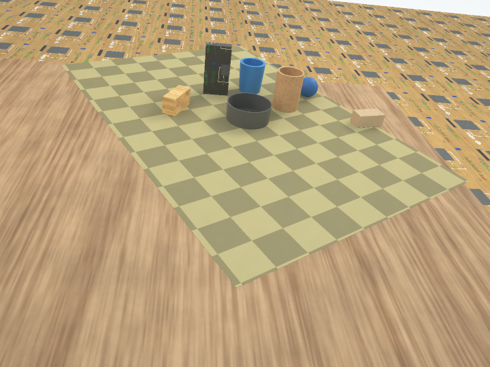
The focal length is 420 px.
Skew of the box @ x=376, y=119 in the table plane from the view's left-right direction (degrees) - 19°
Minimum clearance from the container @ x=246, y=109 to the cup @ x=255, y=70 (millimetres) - 66 mm
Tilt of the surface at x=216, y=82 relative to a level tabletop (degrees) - 90°
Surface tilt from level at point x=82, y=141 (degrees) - 0°
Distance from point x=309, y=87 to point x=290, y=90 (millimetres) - 84 mm
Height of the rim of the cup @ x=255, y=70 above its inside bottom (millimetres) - 51 mm
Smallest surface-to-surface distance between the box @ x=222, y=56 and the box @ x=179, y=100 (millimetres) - 54 mm
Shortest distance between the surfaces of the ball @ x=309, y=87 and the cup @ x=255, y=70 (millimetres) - 74 mm
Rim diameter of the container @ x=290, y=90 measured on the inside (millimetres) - 43 mm
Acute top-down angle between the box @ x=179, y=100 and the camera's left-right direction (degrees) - 70°
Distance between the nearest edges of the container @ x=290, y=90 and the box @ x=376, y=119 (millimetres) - 101 mm
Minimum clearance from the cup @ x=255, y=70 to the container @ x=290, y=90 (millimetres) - 42 mm
